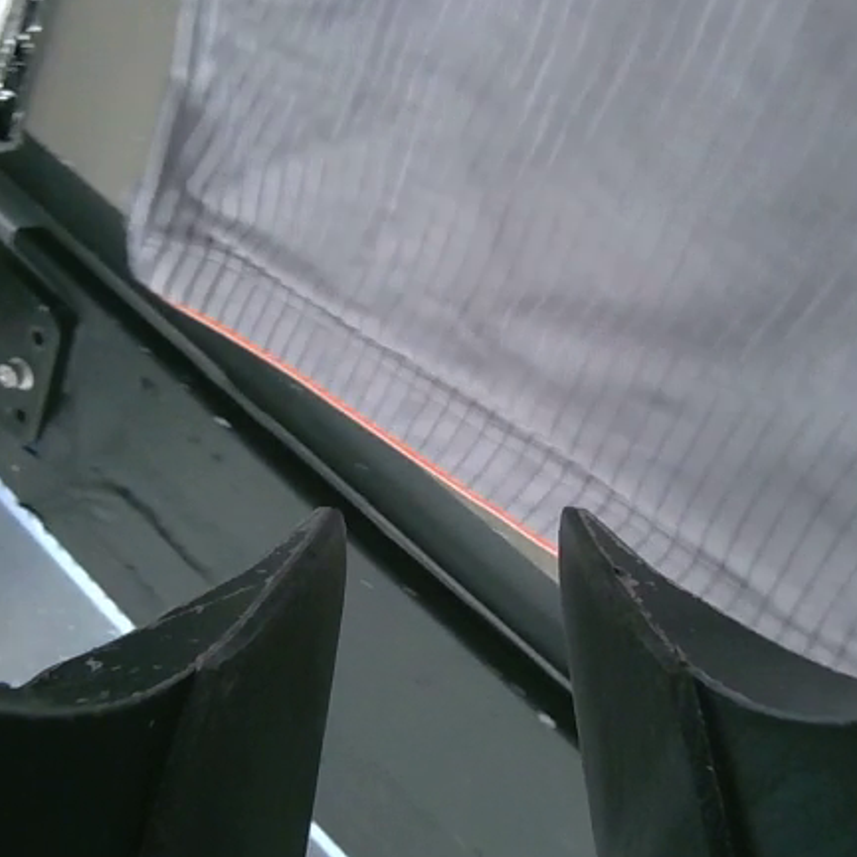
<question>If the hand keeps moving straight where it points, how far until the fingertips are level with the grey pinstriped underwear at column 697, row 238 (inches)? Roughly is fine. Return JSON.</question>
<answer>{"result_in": 3}</answer>
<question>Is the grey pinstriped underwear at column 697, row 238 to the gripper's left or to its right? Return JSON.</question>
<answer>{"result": "right"}</answer>
